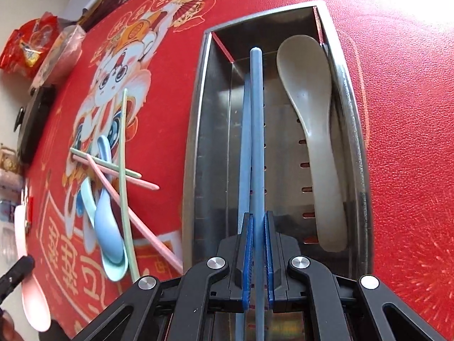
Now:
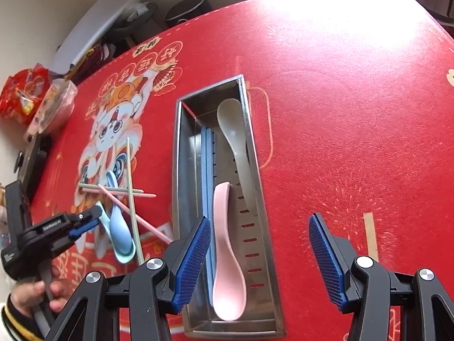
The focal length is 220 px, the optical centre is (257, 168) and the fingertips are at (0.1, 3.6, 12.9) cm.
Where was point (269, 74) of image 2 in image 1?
[353, 15]
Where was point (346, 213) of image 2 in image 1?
out of view
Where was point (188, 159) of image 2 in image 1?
[216, 128]
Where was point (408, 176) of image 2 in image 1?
out of view
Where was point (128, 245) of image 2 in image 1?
[118, 251]
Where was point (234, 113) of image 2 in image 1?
[306, 60]
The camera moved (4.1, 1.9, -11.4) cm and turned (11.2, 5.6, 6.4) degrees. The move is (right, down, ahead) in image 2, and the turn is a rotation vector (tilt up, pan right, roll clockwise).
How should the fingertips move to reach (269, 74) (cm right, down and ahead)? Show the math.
In image 1: (353, 15)
Lens distortion: too large to triangulate
Depth ≈ 30.2 cm
Right of the camera ≈ 1.8 cm
Down from the camera ≈ -13.6 cm
From the fingertips = (right, down, depth) − fingertips = (1.8, -13.6, 30.2) − (0.1, 3.6, 12.9) = (1.7, -17.2, 17.3) cm
Would closing now pinch that exact spot? no
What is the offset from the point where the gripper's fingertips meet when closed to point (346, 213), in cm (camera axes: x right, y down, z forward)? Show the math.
In image 1: out of view, so can't triangulate
Depth ≈ 20.3 cm
Right of the camera ≈ 8.8 cm
Down from the camera ≈ 4.5 cm
From the fingertips = (right, down, depth) − fingertips = (8.8, 4.5, 20.3) − (0.1, 3.6, 12.9) = (8.7, 0.9, 7.4) cm
Would closing now pinch that exact spot? no
